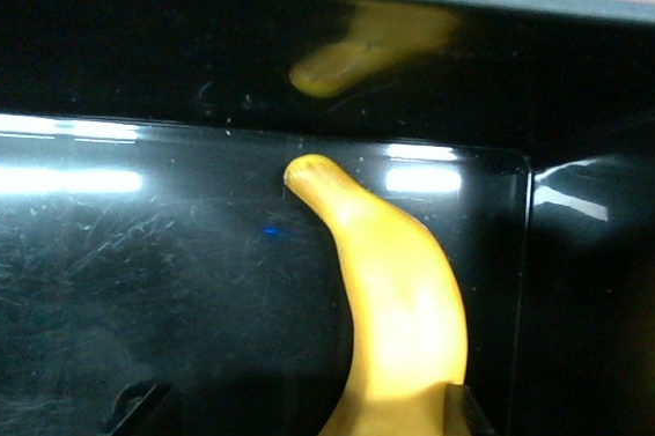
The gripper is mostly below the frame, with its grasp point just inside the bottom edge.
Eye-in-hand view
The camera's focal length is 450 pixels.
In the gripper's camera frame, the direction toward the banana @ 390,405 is up.
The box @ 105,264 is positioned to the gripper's left.
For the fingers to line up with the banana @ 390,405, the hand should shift 27 millimeters to the right.
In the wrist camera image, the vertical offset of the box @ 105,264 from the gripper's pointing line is 55 millimeters up.
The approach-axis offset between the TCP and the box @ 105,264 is 6 millimeters.
